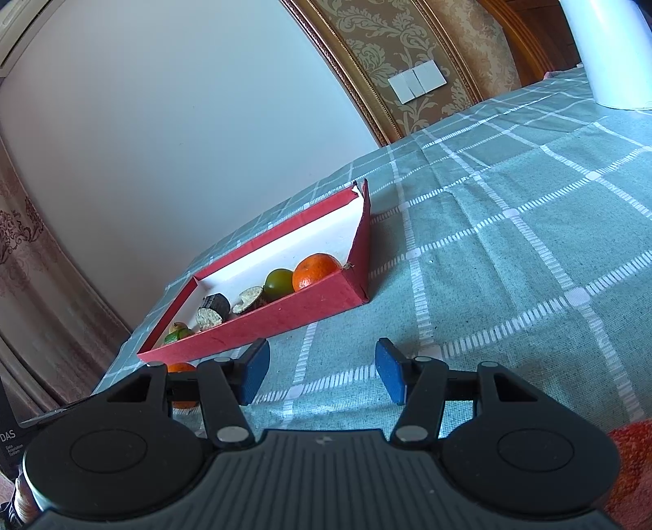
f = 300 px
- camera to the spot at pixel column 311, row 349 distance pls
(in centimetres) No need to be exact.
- approx. 22 cm
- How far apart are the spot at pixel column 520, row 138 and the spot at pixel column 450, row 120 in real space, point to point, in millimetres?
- approx. 284 mm
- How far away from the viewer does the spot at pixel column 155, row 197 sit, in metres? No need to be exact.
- approx. 0.94 m
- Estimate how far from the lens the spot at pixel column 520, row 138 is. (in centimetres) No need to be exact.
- approx. 30 cm
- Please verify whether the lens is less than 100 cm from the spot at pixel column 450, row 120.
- yes
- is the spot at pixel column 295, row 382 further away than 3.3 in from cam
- yes
